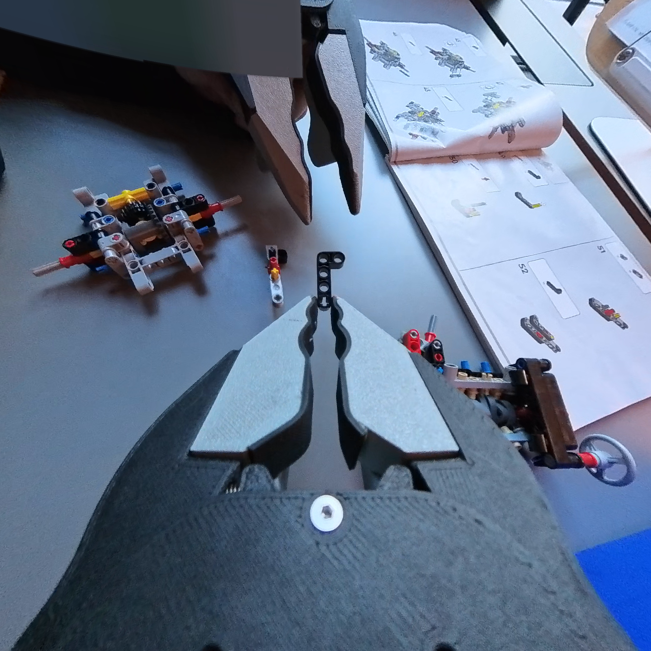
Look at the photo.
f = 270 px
Query: From where this photo was taken, how far away is the point at column 28, row 210?
A: 43.7 cm B: 19.5 cm C: 13.0 cm D: 29.2 cm
Result: B
Query: Could you estimate how far the point at column 619, row 524 is from the camera?
A: 26.6 cm B: 16.9 cm
Result: B
Query: Which one is more in the foreground, the point at column 248, row 263 or the point at column 598, row 176?
A: the point at column 248, row 263 B: the point at column 598, row 176
Result: A
Query: Work out whether the point at column 563, row 216 or the point at column 374, row 356 is the more distant one.
A: the point at column 563, row 216 B: the point at column 374, row 356
Result: A
Query: What's the distance from my viewpoint to the point at column 245, row 406?
A: 2.4 cm B: 3.5 cm C: 5.1 cm D: 7.5 cm
Result: D
